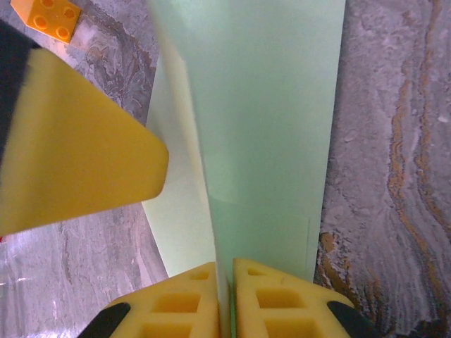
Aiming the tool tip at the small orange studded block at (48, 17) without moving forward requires 14.3 cm left and 8.9 cm up.
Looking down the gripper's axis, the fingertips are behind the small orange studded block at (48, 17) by 18.0 cm.
